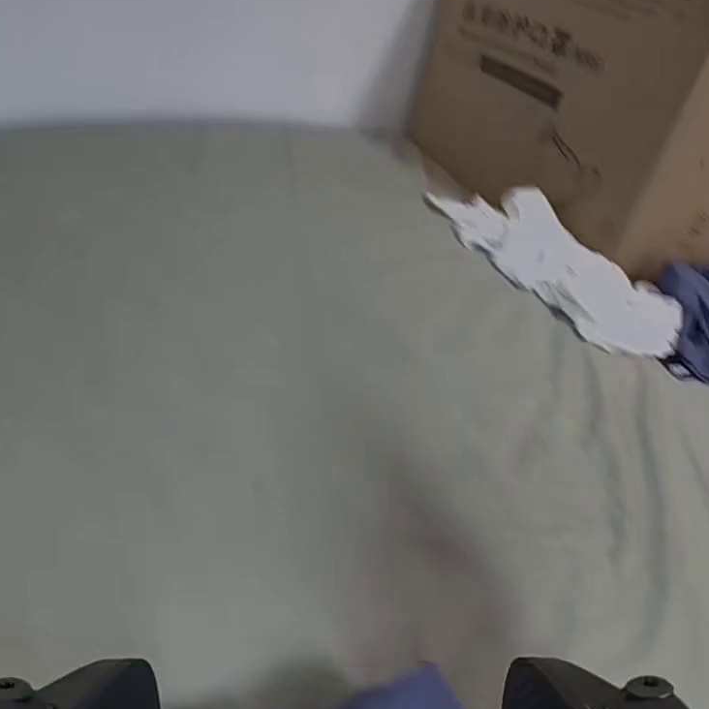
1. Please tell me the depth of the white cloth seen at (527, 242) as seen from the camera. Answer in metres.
Somewhere near 0.661 meters.
